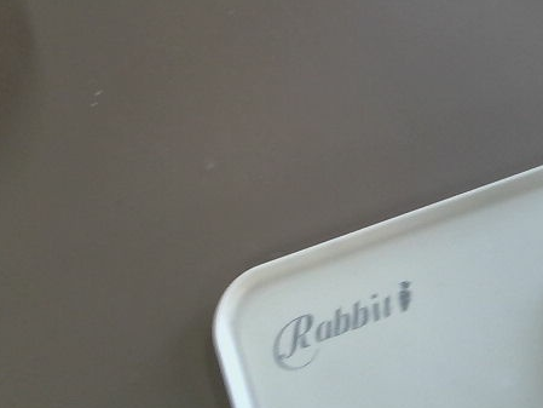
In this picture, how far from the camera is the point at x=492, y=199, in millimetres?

339 mm.

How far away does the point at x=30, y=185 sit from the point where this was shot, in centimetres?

34.7 cm.

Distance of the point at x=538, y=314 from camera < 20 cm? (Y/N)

N.

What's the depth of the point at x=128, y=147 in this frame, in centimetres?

35.1 cm.

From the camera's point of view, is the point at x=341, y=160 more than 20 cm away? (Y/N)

Y.

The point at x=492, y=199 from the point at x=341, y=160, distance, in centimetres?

9.6 cm.

